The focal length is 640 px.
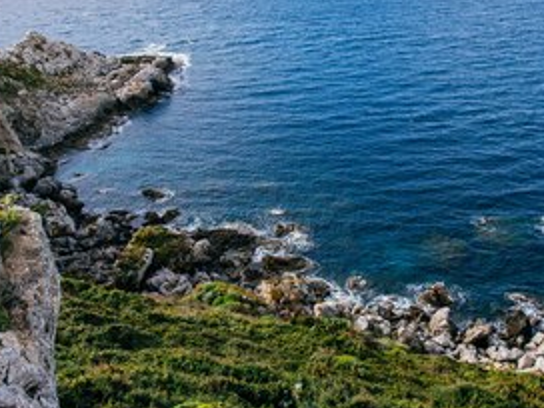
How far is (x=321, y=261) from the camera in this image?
167ft

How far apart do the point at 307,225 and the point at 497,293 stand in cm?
1744

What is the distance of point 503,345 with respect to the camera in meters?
41.0

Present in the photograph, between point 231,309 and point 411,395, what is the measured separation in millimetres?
15943

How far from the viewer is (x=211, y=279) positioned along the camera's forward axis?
50.4 m

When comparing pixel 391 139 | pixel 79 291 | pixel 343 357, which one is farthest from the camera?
pixel 391 139

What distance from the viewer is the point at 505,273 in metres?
47.3

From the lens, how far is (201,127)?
77.6 meters

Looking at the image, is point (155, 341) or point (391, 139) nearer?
point (155, 341)

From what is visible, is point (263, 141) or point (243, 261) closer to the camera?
point (243, 261)

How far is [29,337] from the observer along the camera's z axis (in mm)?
15759

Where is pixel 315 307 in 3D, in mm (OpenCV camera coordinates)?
(3151, 7229, 45132)

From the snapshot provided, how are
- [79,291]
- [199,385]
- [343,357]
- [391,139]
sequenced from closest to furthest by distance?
[199,385] < [343,357] < [79,291] < [391,139]

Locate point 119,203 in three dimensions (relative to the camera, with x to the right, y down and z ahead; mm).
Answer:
(-14376, -169, 62813)

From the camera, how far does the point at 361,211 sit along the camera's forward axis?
186ft

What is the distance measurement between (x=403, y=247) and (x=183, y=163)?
92.6ft

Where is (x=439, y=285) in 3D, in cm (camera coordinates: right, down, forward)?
(1244, 600, 4638)

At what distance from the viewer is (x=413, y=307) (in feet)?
148

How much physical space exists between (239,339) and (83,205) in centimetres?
3046

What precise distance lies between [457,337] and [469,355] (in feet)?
7.45

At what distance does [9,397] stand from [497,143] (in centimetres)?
6050

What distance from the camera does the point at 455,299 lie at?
1796 inches
